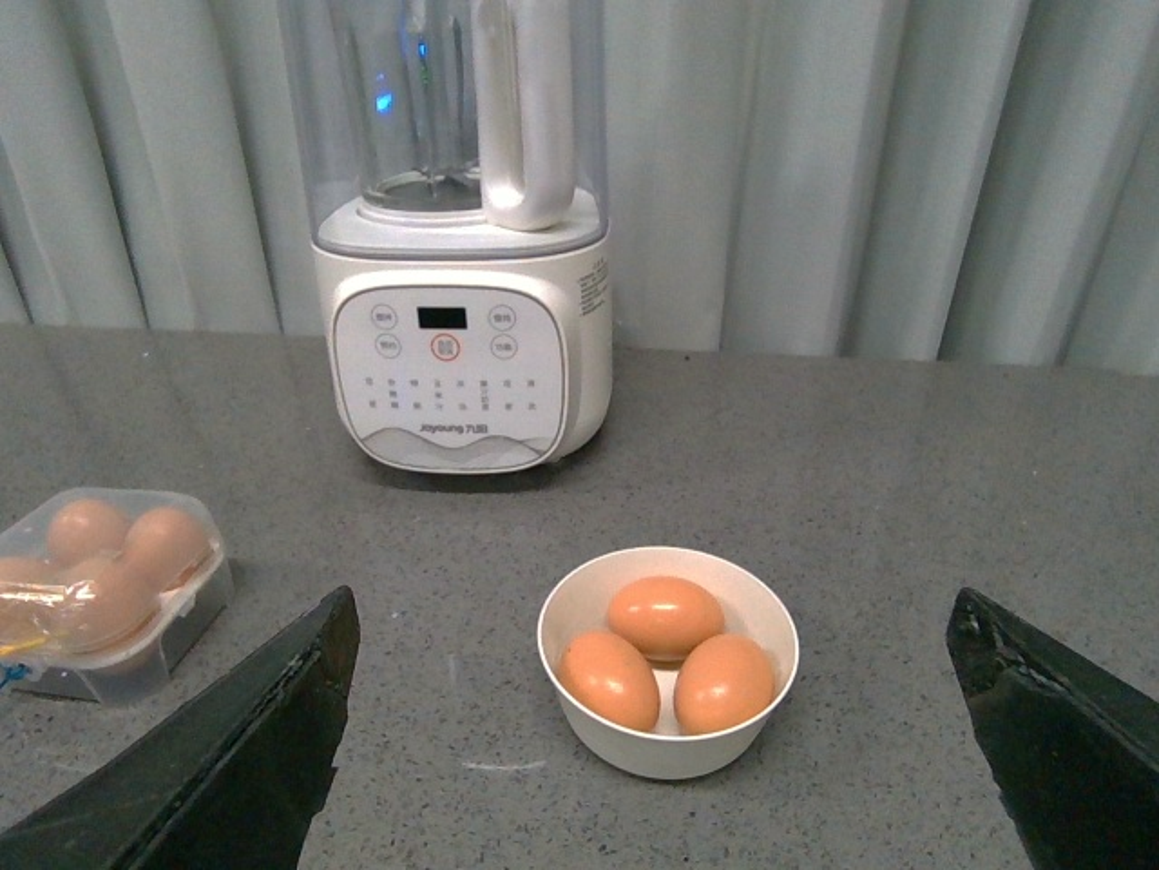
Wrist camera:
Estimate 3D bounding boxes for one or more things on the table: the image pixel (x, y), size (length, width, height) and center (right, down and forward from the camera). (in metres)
1. white bowl: [578, 604]; [0.116, 0.108, 0.044]; [0.040, 0.109, 0.341] m

